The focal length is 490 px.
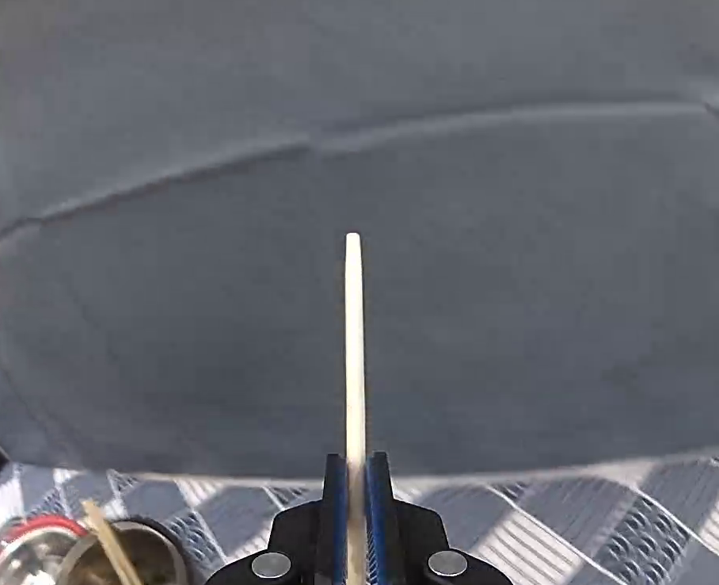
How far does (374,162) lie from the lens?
0.249 m

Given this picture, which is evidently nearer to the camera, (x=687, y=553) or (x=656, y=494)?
(x=687, y=553)

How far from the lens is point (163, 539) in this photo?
0.805ft

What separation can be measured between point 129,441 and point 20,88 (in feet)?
1.179

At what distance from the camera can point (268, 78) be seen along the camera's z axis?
22.9 cm

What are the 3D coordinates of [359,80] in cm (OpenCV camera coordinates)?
(0.1, -10.5, 22.5)

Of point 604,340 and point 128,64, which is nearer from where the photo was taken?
point 128,64

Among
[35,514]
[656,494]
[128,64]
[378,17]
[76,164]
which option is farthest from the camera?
[35,514]

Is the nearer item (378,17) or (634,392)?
(378,17)

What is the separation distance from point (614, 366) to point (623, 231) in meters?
0.109

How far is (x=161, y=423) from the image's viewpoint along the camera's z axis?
16.55 inches

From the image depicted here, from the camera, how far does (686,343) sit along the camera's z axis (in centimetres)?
28.7

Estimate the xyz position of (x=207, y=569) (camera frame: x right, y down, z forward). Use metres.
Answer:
(-0.142, 0.254, 0.384)

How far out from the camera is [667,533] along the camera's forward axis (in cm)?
31.0

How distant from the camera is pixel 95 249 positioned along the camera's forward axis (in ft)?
0.997

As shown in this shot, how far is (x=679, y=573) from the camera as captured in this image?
281 mm

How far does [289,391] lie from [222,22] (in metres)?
0.262

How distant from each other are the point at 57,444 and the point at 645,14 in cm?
66.9

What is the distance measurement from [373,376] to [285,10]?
24.4 cm

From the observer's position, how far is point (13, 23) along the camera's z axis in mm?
213

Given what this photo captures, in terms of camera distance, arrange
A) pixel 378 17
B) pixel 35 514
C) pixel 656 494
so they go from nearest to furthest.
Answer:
pixel 378 17, pixel 656 494, pixel 35 514

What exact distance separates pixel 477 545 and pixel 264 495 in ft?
0.701

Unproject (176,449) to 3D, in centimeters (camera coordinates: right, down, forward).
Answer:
(-18.3, 15.4, 44.5)
